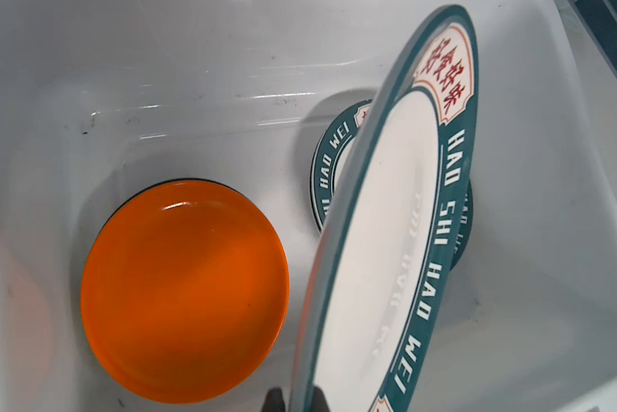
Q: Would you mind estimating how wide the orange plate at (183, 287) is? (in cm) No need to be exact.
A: 15
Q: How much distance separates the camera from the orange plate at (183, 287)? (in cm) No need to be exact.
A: 30
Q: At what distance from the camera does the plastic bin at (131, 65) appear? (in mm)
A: 286
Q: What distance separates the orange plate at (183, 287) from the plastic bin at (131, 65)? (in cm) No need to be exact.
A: 16
